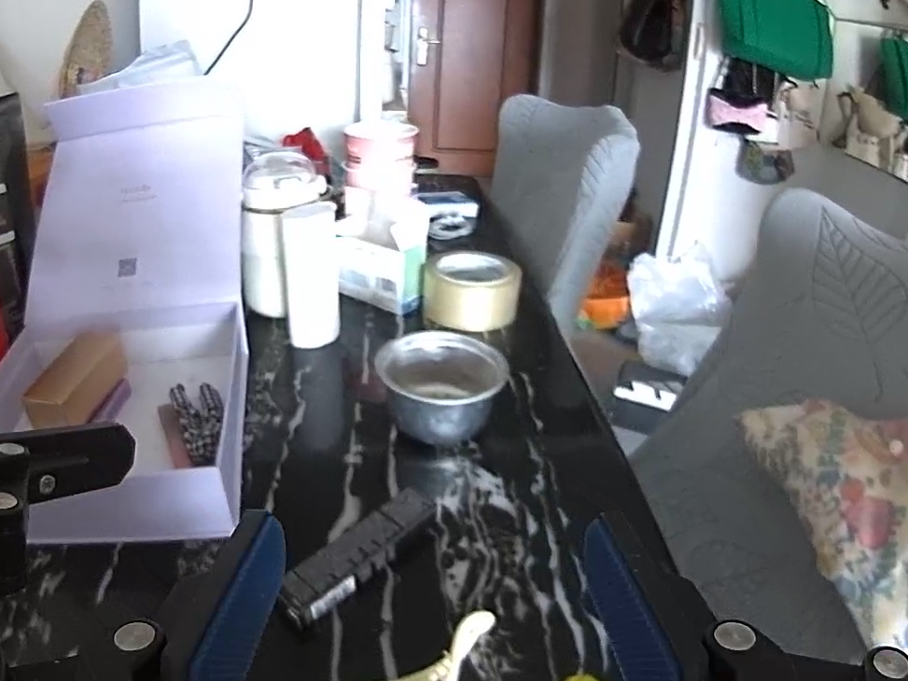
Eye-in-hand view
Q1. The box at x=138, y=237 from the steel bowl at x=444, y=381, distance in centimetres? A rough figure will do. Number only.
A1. 32

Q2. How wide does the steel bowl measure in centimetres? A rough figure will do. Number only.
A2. 10

